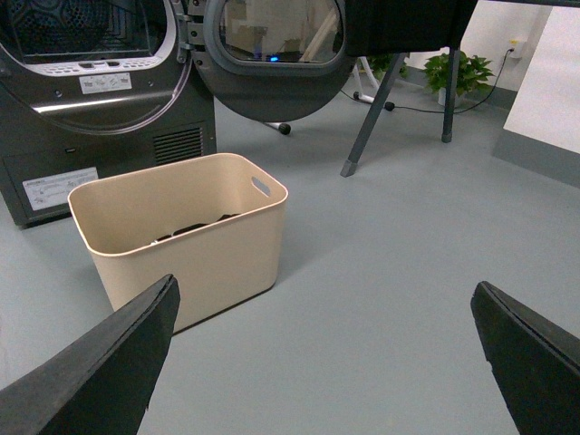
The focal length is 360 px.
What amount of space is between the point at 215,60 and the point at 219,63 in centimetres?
1.5

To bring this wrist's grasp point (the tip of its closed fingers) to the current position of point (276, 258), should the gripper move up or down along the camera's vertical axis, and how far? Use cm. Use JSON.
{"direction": "down", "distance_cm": 5.7}

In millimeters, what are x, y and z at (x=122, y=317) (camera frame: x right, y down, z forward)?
(-36, 21, 79)

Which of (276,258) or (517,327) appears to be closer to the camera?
(517,327)

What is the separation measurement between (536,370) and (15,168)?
114.5cm

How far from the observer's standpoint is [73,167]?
3.267 ft

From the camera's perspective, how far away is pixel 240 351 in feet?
2.259

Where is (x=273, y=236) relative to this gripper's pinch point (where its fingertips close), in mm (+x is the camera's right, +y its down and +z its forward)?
(-43, 6, 641)

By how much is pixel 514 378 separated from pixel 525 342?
1.0 cm

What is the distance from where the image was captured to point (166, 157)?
1131 millimetres

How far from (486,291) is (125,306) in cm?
9.0

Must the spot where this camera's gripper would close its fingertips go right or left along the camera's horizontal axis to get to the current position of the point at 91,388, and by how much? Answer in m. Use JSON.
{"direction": "left", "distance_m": 0.044}

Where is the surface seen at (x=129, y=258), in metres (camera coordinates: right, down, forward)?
(-0.249, 0.056, 0.558)

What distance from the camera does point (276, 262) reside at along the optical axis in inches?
31.58

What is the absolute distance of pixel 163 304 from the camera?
0.089 m

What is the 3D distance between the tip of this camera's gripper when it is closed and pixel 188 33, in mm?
1091

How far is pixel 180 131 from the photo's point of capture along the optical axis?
112.1 cm

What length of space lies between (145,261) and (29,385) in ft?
1.796

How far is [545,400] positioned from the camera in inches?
2.99

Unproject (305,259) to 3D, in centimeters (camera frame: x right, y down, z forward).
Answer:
(4.2, 9.5, 94.0)

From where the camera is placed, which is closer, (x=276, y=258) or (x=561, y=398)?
(x=561, y=398)

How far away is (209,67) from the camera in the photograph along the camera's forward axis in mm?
1026

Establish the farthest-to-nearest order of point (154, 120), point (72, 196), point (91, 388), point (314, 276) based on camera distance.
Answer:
point (154, 120) > point (314, 276) > point (72, 196) > point (91, 388)

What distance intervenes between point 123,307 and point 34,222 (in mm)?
1155

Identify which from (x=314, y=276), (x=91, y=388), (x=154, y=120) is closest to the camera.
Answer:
(x=91, y=388)

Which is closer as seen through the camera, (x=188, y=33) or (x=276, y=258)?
(x=276, y=258)

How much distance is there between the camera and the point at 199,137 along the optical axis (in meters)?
1.165
